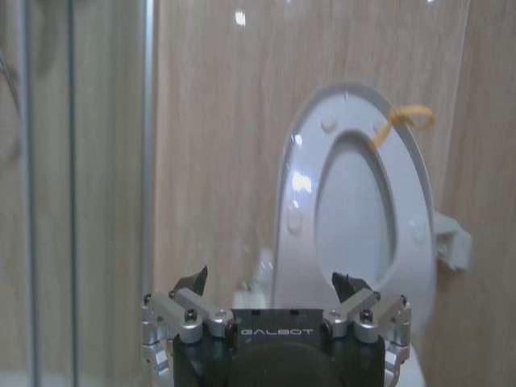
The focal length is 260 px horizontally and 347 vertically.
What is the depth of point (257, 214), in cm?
97.9
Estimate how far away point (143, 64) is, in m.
0.866
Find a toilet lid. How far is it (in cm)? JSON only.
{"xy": [353, 211], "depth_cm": 69.0}
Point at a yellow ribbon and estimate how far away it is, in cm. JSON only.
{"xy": [404, 114], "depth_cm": 65.6}
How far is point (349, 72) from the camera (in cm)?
94.1
